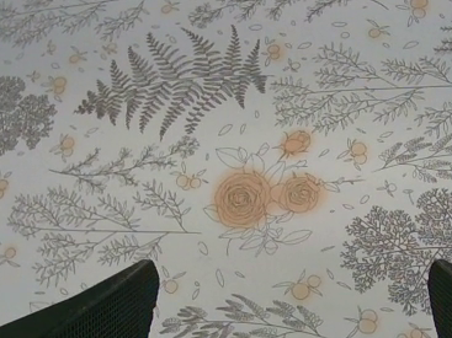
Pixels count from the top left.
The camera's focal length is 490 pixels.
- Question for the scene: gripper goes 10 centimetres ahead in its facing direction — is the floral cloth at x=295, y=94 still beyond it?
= yes
